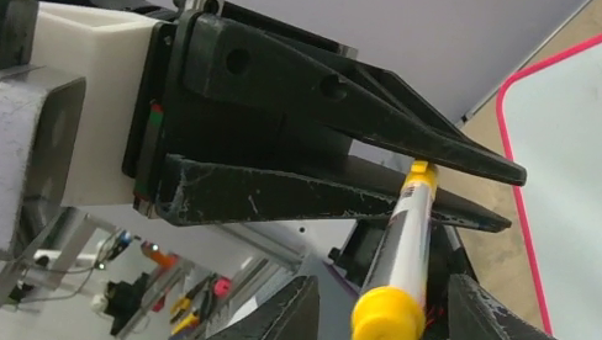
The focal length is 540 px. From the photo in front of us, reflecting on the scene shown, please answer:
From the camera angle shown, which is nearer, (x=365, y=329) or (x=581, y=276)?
(x=365, y=329)

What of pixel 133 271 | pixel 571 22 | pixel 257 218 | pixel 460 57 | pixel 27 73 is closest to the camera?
pixel 27 73

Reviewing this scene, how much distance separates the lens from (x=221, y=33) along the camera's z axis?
6.16 inches

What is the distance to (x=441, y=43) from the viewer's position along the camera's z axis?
29.26 inches

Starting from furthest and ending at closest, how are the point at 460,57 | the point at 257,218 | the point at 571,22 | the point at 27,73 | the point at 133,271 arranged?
the point at 133,271 > the point at 460,57 > the point at 571,22 > the point at 257,218 > the point at 27,73

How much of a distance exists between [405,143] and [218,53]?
0.225ft

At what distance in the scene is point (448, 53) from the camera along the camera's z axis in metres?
0.751

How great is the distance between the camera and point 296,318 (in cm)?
10.4

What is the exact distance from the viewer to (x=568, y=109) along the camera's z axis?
1.168 feet

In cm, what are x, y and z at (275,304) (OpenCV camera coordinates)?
(-0.5, 2.8, 11.3)

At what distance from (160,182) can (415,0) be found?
616 mm

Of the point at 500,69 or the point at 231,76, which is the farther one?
the point at 500,69

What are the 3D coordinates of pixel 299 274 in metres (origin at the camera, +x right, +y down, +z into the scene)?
(-0.001, 0.176, 0.912)

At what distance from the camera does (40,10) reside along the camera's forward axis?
153mm

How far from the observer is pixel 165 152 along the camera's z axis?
172 millimetres

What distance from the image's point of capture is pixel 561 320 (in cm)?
36.8

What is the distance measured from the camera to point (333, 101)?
0.583 feet

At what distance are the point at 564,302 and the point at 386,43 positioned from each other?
1.548 ft

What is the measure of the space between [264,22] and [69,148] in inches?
3.15

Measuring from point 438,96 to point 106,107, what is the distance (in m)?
0.679

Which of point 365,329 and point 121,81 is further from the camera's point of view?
point 121,81

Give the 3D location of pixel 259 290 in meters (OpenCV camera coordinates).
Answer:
(-0.075, 0.226, 1.022)

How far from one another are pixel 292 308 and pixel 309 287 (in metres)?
0.016
